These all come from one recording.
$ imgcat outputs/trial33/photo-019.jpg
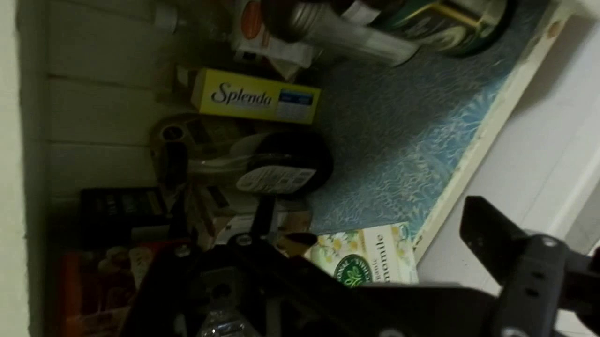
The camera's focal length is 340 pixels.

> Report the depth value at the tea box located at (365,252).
283mm
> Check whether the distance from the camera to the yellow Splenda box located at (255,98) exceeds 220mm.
yes
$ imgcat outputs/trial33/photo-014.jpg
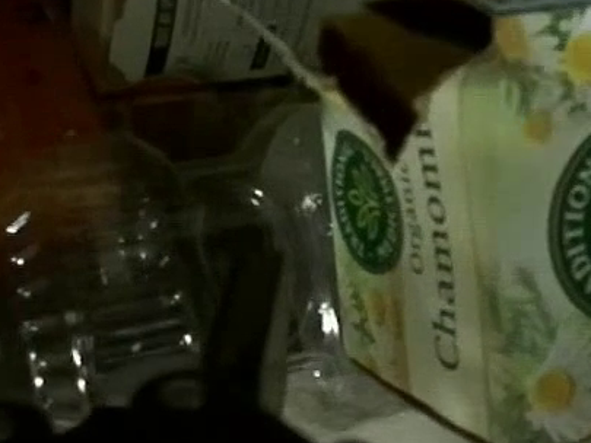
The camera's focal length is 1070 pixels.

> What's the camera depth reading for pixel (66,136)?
328mm
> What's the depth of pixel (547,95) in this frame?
174mm
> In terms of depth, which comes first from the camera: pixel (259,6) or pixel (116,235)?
pixel (116,235)
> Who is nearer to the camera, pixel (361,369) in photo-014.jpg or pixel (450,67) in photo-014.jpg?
pixel (450,67) in photo-014.jpg
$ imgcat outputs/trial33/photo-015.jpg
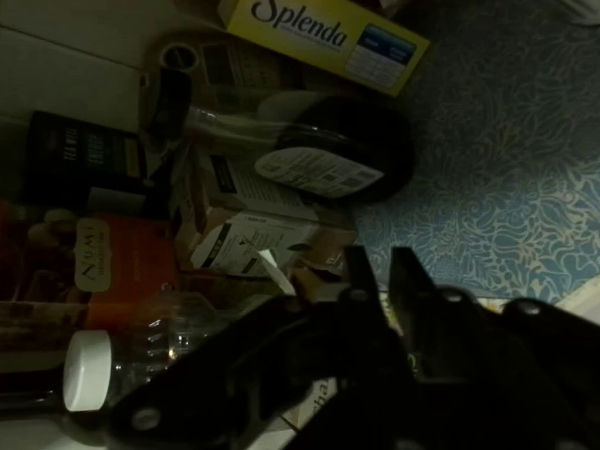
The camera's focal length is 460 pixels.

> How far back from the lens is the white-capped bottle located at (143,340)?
238mm
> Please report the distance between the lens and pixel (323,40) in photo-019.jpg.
275mm
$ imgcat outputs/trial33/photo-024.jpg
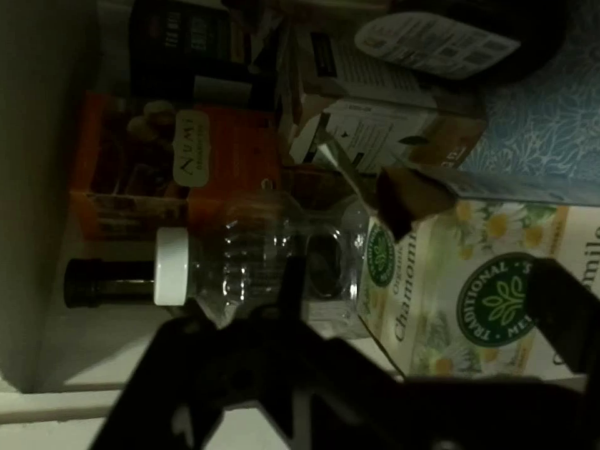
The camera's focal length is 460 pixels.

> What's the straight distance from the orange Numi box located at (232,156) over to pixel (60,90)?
124mm
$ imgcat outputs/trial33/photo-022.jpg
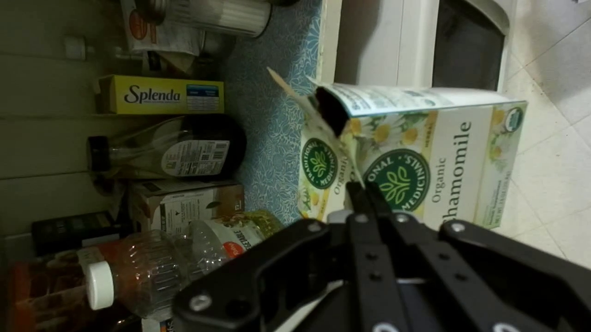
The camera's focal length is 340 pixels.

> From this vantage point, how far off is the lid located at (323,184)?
189mm
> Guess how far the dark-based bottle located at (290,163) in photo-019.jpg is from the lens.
371mm
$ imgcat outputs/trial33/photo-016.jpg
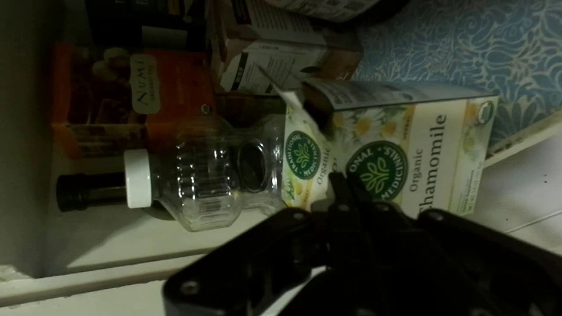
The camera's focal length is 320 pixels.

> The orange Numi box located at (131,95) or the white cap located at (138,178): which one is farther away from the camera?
the orange Numi box
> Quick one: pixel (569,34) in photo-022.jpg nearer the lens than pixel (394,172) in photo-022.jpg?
no
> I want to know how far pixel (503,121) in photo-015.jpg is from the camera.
282mm
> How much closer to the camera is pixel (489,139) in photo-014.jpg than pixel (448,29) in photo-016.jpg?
46mm
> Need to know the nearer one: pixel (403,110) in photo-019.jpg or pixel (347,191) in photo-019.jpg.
pixel (403,110) in photo-019.jpg
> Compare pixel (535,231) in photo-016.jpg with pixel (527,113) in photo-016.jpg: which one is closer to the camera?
pixel (527,113) in photo-016.jpg
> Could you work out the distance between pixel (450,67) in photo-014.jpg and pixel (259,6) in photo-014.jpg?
152mm
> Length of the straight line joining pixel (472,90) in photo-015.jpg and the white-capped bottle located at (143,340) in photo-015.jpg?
255mm
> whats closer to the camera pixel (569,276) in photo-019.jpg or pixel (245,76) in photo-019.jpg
pixel (569,276) in photo-019.jpg
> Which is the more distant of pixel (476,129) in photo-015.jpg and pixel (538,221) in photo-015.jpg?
pixel (476,129) in photo-015.jpg
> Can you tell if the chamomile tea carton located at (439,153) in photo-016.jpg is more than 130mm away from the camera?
yes
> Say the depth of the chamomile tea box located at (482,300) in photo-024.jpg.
167mm
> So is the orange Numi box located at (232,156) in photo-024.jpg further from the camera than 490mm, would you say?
no
